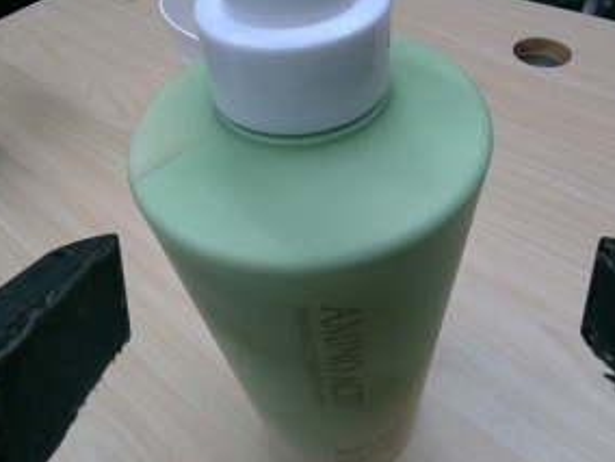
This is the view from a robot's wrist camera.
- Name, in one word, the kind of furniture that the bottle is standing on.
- Table
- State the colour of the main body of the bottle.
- Light green
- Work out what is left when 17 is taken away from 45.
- 28
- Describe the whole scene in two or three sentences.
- A large light green bottle with a white top stands on a pale wood-grain table, with the words "AMINO ACID" printed on its side. Dark gripper fingers show at the left and right edges of the photo. A round hole in the tabletop can be seen towards the upper right.
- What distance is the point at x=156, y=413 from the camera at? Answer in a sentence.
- The distance from the camera to the point at x=156, y=413 is 0.246 metres.
